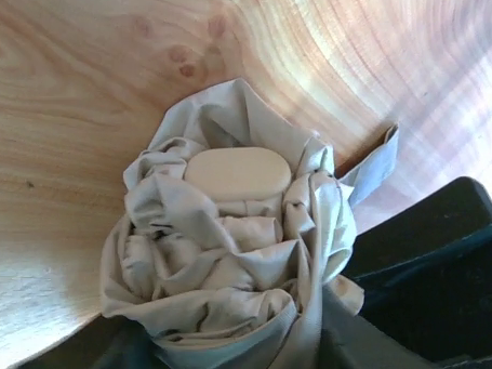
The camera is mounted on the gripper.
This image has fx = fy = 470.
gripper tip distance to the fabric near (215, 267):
2 in
